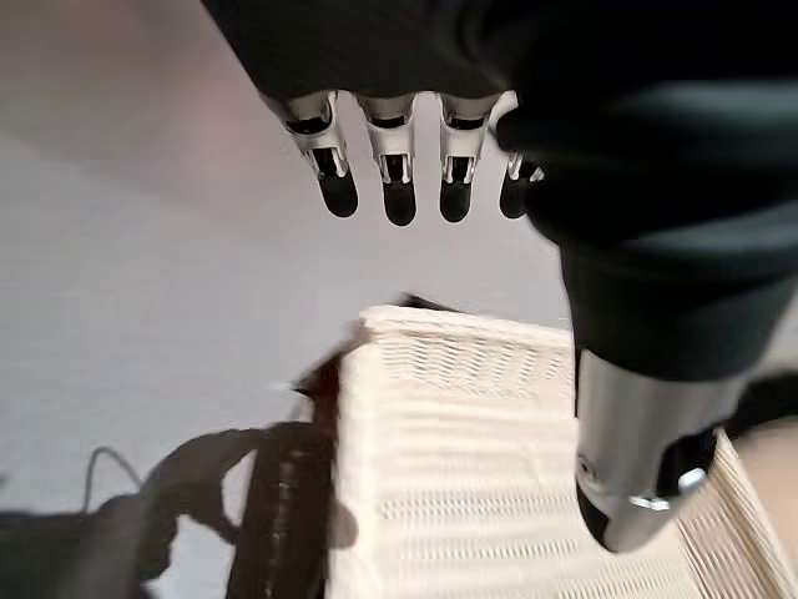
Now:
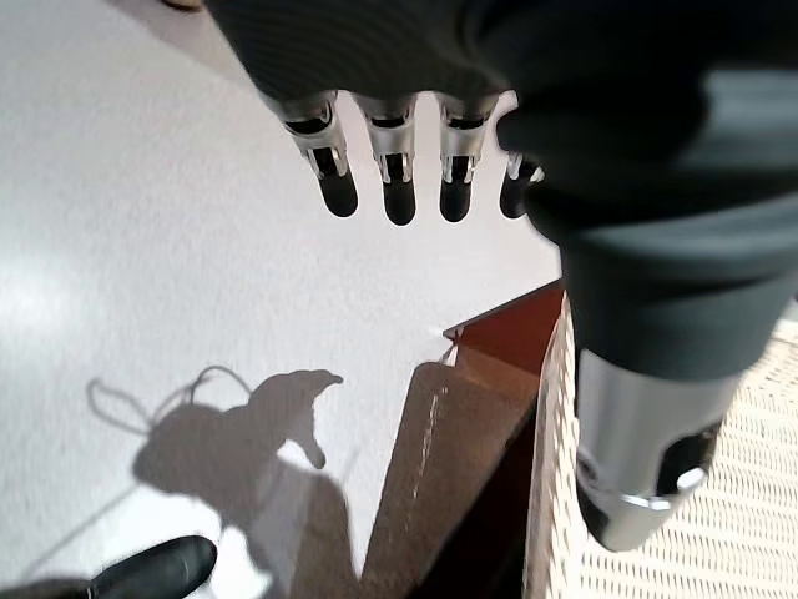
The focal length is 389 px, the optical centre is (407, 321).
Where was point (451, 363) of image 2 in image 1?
[308, 419]
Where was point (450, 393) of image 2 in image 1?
[306, 455]
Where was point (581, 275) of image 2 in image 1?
on the gripper
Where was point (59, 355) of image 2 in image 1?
out of view
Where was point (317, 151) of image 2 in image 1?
on the gripper
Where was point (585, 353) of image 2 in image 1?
on the gripper
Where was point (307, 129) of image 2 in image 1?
on the gripper
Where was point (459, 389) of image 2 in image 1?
[316, 448]
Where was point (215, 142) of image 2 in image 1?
out of view
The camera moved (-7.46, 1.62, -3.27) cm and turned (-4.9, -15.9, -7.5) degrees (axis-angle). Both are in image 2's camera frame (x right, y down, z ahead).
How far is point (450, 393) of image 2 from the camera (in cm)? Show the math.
Match in image 1: (306, 455)
Lens distortion: small
With the camera's turn undone = (306, 455) rotated by (4.9, 15.9, 7.5) degrees = (404, 408)
Disparity in x = 404 − 450 = -46 px
Pixels from centre = 404 − 407 = -3 px
Depth = (focal length × move right − pixels from centre × move ahead) ÷ disparity = (389 × (-7.46) − (-3) × (-3.27)) ÷ (-46) = (-2901.94 − 9.81) ÷ (-46) = -2911.75 ÷ (-46) = 63.3 cm
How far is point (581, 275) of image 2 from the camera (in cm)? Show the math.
Match in image 1: it moves with the camera, so can't triangulate
Estimated depth ≈ 6.3 cm
